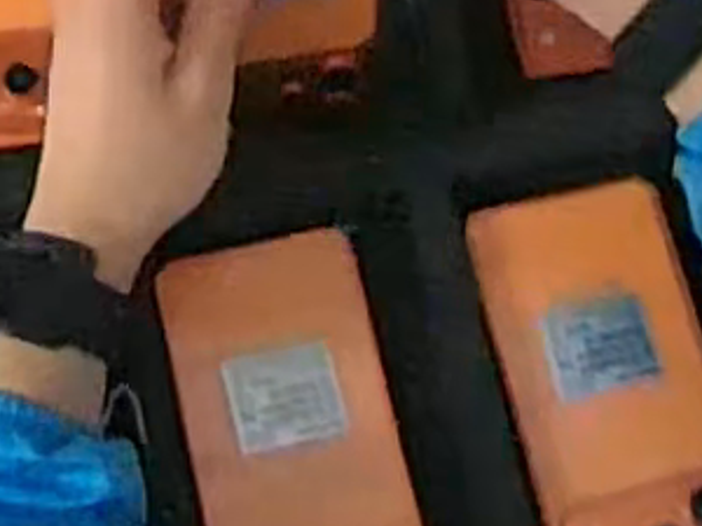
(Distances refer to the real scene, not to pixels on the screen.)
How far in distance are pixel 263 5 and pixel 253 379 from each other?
0.134 m

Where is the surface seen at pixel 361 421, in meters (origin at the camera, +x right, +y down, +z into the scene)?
(0.004, 0.058, 0.513)

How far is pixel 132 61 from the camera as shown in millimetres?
467

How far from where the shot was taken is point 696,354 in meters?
0.523

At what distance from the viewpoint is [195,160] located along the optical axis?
0.475m

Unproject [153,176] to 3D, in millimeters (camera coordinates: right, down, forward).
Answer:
(-66, -29, 469)

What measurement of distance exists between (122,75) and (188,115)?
0.025 m

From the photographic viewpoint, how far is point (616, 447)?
515 mm

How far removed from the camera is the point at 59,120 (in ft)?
1.564

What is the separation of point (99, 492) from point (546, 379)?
0.174 metres

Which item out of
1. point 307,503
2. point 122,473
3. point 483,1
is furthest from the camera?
point 483,1

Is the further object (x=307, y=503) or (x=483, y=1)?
(x=483, y=1)

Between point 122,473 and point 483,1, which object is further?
point 483,1

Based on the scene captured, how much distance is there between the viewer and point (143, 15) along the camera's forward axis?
1.541 feet

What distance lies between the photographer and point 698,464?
0.512 metres

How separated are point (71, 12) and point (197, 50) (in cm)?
4.6

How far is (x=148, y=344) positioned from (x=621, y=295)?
6.90 inches

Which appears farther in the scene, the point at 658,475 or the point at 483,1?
the point at 483,1

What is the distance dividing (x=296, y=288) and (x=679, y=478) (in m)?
0.155

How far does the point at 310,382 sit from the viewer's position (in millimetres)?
517

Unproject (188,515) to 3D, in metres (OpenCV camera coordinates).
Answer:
(-0.058, 0.091, 0.505)

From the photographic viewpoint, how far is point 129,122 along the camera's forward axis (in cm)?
46.7

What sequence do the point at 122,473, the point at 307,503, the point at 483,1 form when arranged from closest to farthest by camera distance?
1. the point at 122,473
2. the point at 307,503
3. the point at 483,1
